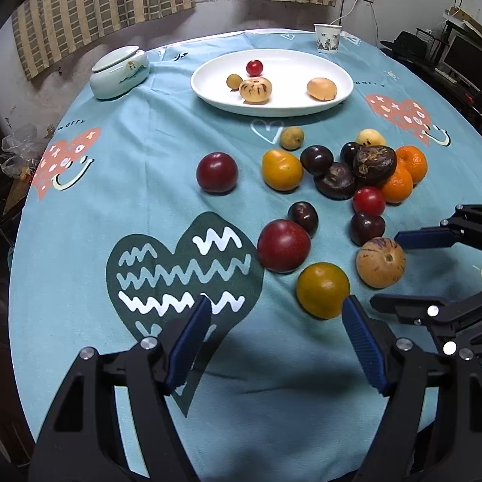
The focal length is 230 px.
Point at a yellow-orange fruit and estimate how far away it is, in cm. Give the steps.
Location: (323, 289)
Edges: (310, 315), (333, 263)
Size in the image = √((333 - 310)² + (315 - 263)²) = 57 px
Actual size ≈ 4.0 cm
Depth = focal length × actual size / size in the image = 230 × 4.0 / 57 = 16.1 cm
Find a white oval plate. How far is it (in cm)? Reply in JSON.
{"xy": [216, 81], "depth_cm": 31.0}
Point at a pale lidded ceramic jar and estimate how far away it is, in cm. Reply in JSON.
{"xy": [119, 72], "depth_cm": 26.6}
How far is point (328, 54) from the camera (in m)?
0.42
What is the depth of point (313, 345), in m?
0.16
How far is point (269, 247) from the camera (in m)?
0.16
